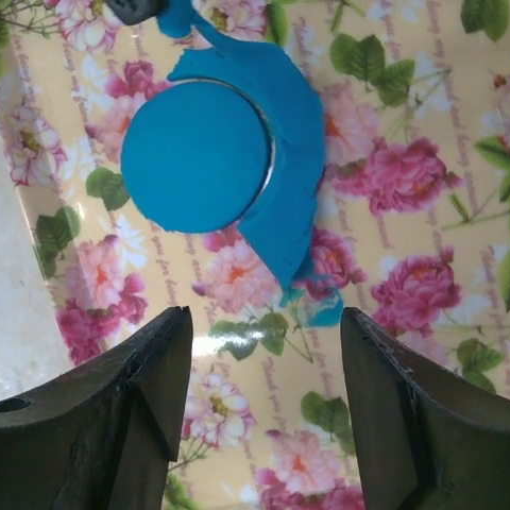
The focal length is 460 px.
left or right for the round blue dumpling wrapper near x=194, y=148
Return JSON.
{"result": "left"}
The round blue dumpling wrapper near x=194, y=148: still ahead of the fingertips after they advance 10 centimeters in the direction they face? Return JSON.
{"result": false}
